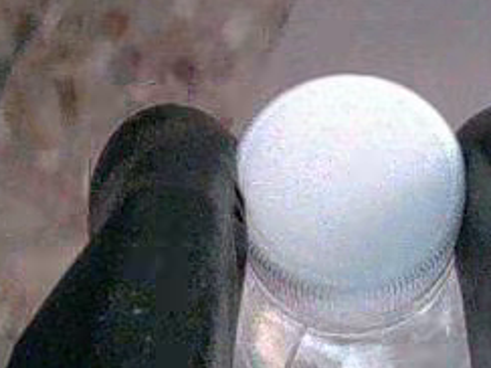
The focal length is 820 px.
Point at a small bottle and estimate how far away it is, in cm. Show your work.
Pixel: (350, 166)
Edges: (250, 262), (452, 255)
Apparent span = √((452 - 250)² + (262 - 255)²) = 202 px
Real span ≈ 2.3 cm
Depth = focal length × real span / apparent span = 820 × 2.3 / 202 = 9.3 cm
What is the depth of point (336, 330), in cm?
10.1
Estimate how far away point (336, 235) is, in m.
0.090
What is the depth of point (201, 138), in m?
0.090
